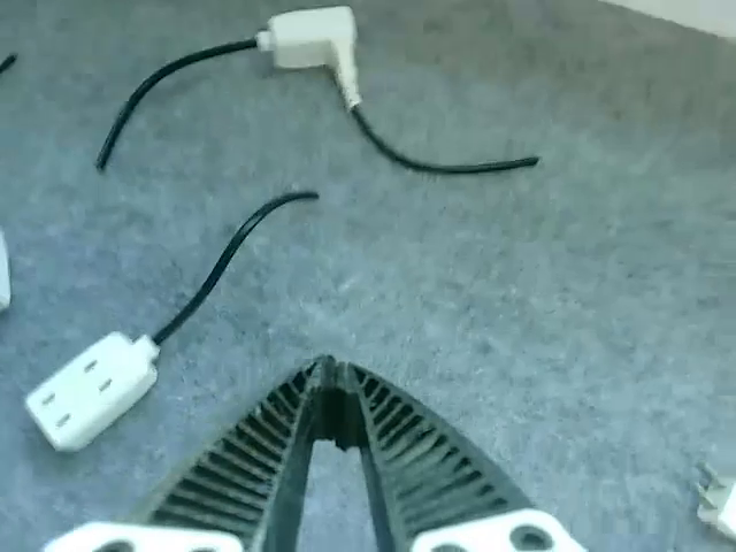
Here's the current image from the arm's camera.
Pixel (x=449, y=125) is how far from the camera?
About 334 mm.
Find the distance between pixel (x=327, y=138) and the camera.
Roughly 325 mm from the viewpoint.
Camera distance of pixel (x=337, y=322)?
Its depth is about 277 mm.
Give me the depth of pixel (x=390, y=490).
85 mm from the camera.
